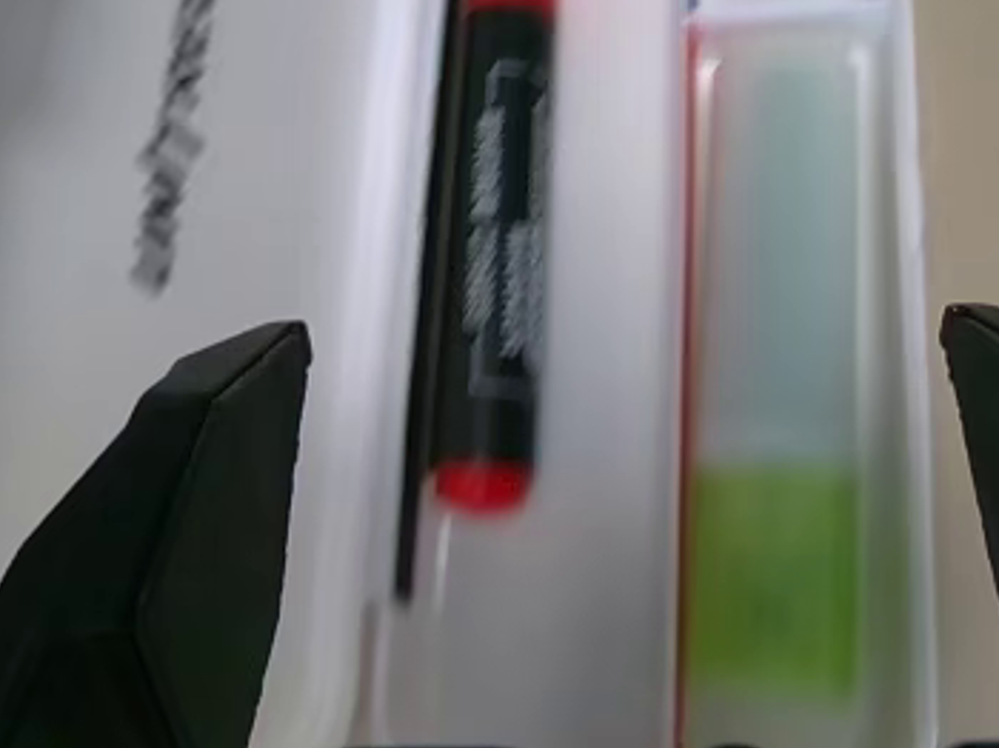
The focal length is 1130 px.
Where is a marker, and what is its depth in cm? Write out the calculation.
Position in the image: (506, 44)
Endpoints: (453, 191), (547, 196)
Span in pixels = √((547 − 453)² + (196 − 191)²) = 94 px
Real span ≈ 1.7 cm
Distance from the camera = focal length × real span ÷ span in pixels = 1130 × 1.7 ÷ 94 = 20.4 cm
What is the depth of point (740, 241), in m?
0.20
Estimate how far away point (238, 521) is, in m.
0.10
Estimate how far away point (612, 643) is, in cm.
18.1
